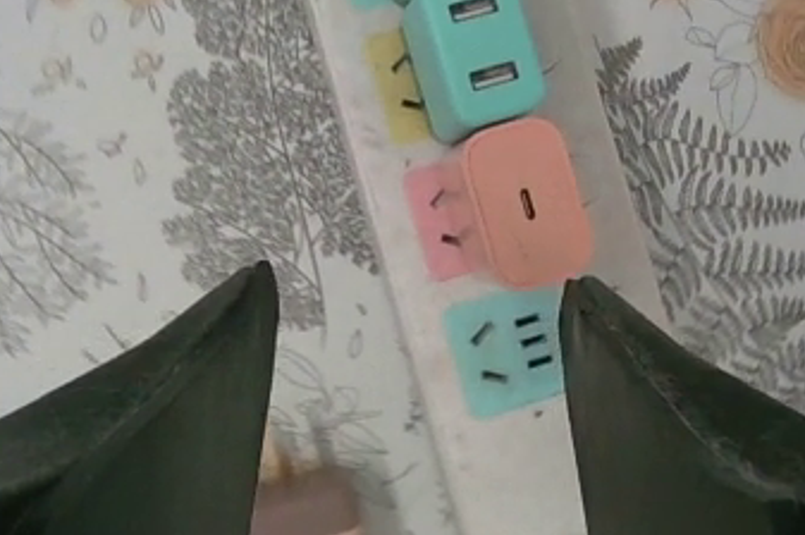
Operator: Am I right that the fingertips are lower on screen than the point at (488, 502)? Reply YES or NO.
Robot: NO.
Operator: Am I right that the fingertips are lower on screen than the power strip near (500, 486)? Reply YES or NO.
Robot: NO.
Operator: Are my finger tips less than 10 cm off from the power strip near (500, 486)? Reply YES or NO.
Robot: NO.
